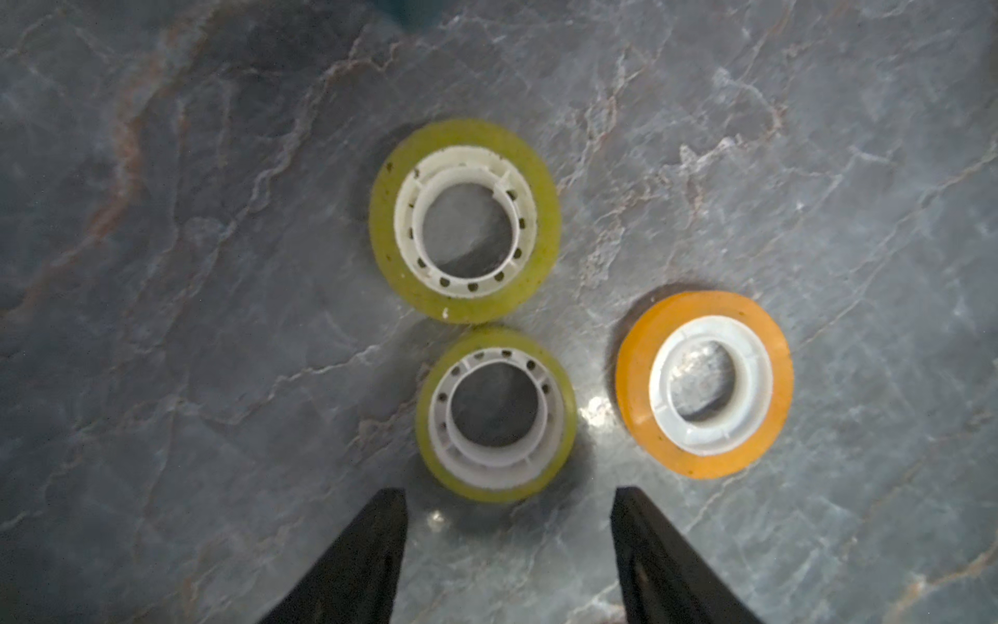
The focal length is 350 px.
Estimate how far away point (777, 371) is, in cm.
10.7
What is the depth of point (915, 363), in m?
0.12
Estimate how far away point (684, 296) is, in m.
0.10
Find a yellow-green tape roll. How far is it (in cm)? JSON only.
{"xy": [455, 152], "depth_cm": 8.8}
